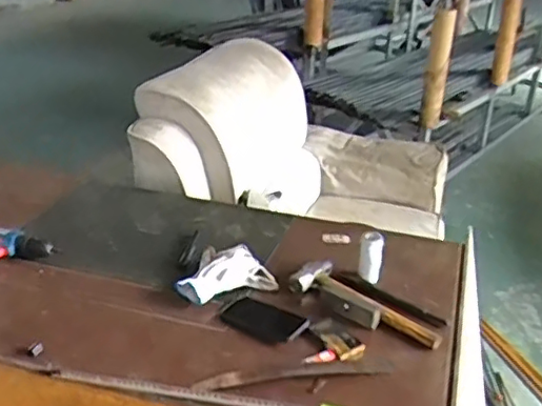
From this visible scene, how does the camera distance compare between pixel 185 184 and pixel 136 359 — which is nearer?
pixel 136 359

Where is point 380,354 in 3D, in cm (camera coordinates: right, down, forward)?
(18.8, 26.2, 109.1)

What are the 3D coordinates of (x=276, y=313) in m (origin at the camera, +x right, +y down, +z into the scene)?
(0.010, 0.209, 1.201)

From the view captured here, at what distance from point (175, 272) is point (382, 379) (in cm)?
47.9

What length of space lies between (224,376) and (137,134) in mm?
992

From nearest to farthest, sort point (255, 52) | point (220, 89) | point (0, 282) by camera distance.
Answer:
1. point (0, 282)
2. point (220, 89)
3. point (255, 52)

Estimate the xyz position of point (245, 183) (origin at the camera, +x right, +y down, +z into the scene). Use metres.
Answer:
(-0.087, -0.068, 2.229)

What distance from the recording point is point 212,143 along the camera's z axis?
186.3cm

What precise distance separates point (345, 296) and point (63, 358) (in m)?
0.505

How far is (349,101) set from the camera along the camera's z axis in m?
2.892

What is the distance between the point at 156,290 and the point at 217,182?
0.681 metres

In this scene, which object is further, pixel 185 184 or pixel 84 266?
pixel 185 184

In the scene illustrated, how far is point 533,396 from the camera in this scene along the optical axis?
212.5cm

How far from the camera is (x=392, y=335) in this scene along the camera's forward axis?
3.755 ft

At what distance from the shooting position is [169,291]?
48.74 inches

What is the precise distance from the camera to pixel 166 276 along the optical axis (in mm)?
1292

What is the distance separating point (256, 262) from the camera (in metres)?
1.276

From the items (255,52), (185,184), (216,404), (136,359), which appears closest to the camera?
(216,404)

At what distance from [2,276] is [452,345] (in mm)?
867

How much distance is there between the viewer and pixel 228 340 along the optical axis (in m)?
1.107

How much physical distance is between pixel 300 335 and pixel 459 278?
386 mm

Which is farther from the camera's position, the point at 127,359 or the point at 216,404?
the point at 127,359

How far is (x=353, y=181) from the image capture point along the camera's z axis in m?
2.480
